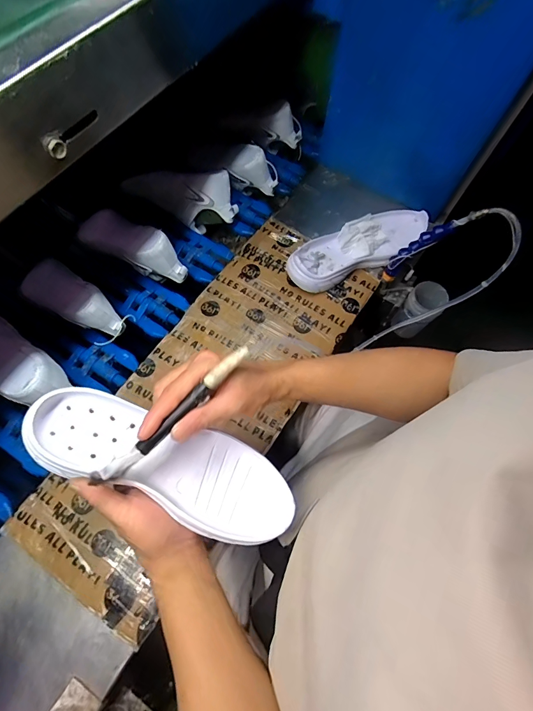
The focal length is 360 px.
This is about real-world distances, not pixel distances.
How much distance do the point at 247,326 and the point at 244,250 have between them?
0.525 feet

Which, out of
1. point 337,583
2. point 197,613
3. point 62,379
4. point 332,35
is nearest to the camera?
point 337,583

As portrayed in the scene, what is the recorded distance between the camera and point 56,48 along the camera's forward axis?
27.9 centimetres

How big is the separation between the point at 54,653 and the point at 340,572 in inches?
15.80

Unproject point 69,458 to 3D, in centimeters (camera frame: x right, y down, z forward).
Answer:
(-19.2, 10.1, 35.1)

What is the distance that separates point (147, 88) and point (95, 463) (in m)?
0.648

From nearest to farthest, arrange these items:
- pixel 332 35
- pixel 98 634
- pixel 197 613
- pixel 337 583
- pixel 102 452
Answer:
pixel 337 583 → pixel 197 613 → pixel 102 452 → pixel 98 634 → pixel 332 35

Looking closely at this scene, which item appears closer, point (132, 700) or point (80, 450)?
point (80, 450)

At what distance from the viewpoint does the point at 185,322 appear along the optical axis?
617 millimetres

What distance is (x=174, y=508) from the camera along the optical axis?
35.5cm

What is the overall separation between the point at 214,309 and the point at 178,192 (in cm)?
25.6

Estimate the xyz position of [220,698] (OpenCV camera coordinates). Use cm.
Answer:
(-3.8, 28.5, 29.9)

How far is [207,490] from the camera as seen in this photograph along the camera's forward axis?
1.221ft

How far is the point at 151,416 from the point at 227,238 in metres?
0.634

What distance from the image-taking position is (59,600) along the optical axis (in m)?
0.458

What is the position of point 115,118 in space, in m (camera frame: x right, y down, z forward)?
(-0.280, -0.441, 0.666)

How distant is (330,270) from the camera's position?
0.636 m

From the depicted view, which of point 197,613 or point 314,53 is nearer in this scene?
point 197,613

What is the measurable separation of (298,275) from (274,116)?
402 mm

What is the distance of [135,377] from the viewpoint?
22.59 inches

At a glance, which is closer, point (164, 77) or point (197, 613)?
point (197, 613)

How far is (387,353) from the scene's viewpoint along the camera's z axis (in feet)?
1.348

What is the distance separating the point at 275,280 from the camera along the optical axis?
0.653m
